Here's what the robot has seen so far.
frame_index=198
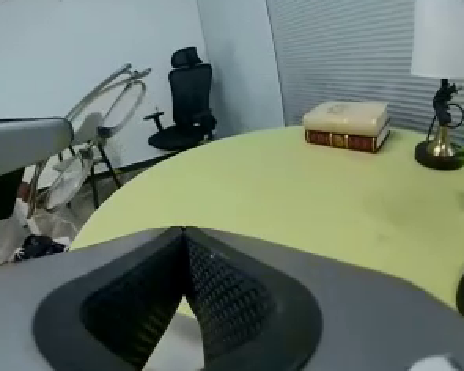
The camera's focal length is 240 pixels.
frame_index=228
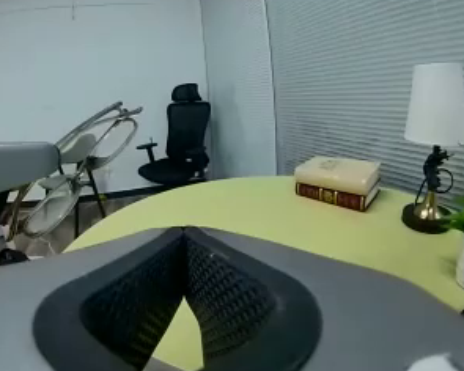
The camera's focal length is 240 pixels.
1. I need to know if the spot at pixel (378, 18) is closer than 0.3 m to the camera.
No
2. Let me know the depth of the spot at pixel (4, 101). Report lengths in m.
1.62 m
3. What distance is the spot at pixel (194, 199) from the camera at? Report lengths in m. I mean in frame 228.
0.81 m
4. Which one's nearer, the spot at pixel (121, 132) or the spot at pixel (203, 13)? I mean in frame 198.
The spot at pixel (203, 13)
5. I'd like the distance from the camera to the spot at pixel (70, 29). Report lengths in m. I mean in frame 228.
1.66 m
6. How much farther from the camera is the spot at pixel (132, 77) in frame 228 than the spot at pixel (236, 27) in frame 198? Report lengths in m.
0.60 m
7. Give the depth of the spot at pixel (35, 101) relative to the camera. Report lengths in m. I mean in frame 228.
1.77 m
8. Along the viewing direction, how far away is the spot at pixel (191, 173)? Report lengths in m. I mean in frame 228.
2.04 m
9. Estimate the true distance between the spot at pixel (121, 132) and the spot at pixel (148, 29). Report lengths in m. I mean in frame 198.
1.14 m
